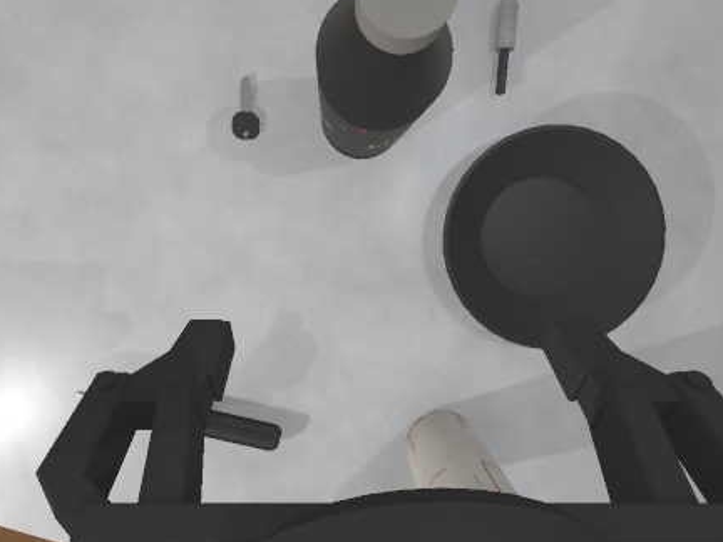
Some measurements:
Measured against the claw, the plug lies right.
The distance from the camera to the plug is 28.9 centimeters.
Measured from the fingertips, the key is 22.9 centimeters away.
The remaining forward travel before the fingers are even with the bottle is 6.0 centimeters.
